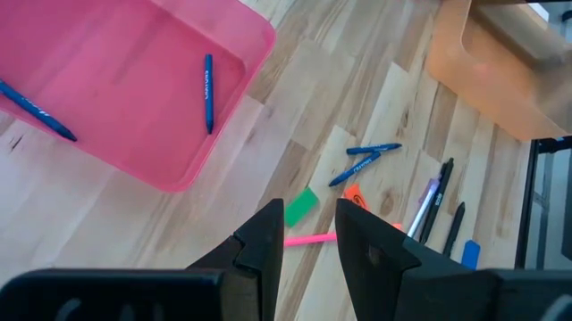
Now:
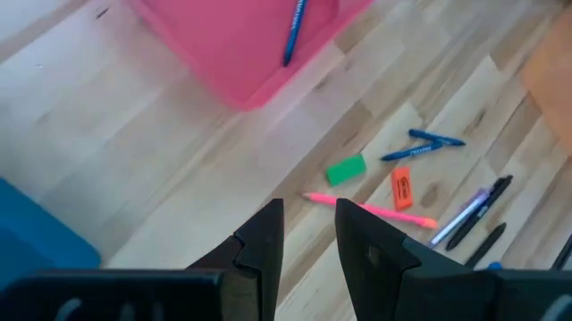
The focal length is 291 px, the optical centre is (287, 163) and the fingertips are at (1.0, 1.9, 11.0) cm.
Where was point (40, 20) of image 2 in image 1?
out of view
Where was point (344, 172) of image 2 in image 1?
[298, 209]
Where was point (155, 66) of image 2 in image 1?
[82, 175]
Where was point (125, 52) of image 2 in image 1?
[48, 172]
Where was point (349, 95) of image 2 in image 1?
[279, 138]
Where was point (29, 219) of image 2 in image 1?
out of view
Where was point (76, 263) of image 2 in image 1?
out of view
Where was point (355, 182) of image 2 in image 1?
[311, 215]
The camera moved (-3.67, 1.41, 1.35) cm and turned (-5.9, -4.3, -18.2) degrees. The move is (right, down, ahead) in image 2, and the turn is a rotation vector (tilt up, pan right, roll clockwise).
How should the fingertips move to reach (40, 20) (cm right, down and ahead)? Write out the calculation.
Same point in image 1: out of view, so can't triangulate
Estimated depth ≈ 22.1 cm
Right of the camera ≈ -19.0 cm
Down from the camera ≈ -11.1 cm
From the fingertips = (right, down, depth) - fingertips = (-19.0, -11.1, 22.1) - (1.0, 1.9, 11.0) = (-20.0, -13.0, 11.1) cm
Between the fingers? no
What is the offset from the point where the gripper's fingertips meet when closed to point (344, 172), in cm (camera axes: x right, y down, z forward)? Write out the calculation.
Same point in image 1: (298, 209)
Lens distortion: small
Corrected for the turn = (298, 209) rotated by (5.9, 4.3, 18.2) degrees = (309, 184)
Disparity in x = 309 - 344 = -35 px
Pixels from centre = 309 - 287 = 22 px
Depth = (focal length * move right - pixels from centre * move ahead) / disparity = (291 * (-3.67) - 22 * 1.35) / (-35) = (-1067.97 - 29.7) / (-35) = -1097.67 / (-35) = 31.4 cm
Right of the camera = (x - centre x) * depth / focal length = (344 - 287) * 31.4 / 291 = 6.2 cm
Down from the camera = (y - centre y) * depth / focal length = (172 - 163) * 31.4 / 291 = 1.0 cm
From the fingertips = (right, down, depth) - fingertips = (6.2, 1.0, 31.4) - (1.0, 1.9, 11.0) = (5.2, -0.9, 20.4) cm
Between the fingers? no
